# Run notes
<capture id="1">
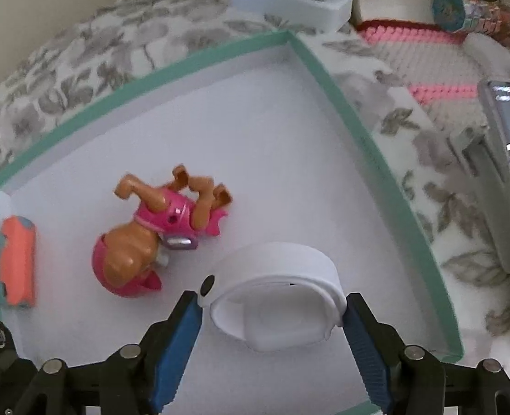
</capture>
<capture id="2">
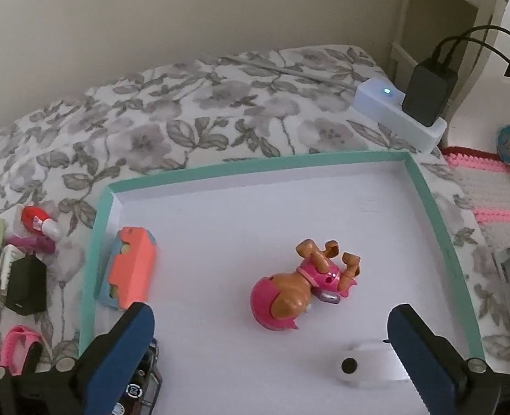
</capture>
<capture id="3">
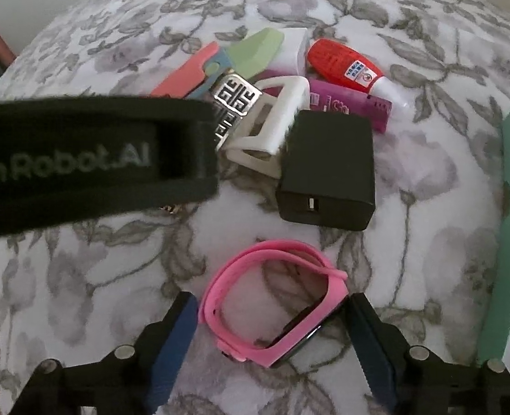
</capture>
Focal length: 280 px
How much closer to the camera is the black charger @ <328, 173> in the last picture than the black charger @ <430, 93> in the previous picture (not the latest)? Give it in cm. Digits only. 11.7
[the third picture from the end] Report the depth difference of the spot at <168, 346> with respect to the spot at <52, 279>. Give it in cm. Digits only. -8.7
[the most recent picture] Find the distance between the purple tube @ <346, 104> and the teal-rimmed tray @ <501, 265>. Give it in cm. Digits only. 12.2
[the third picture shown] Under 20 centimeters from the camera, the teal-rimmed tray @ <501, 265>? yes
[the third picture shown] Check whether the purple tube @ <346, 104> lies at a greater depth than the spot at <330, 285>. yes
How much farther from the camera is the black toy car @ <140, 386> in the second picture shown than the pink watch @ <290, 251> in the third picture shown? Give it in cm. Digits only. 2.1
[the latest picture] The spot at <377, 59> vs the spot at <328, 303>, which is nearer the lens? spot at <328, 303>
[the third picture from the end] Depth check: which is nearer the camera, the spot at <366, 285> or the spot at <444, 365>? spot at <444, 365>
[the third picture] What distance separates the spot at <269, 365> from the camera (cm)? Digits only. 10.3
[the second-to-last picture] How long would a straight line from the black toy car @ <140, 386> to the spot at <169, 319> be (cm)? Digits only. 6.1
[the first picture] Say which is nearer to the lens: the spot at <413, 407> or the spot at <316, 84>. spot at <413, 407>
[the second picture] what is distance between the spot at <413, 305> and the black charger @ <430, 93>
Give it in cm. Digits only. 20.9
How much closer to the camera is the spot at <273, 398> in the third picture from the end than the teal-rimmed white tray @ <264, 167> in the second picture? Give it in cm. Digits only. 12.3
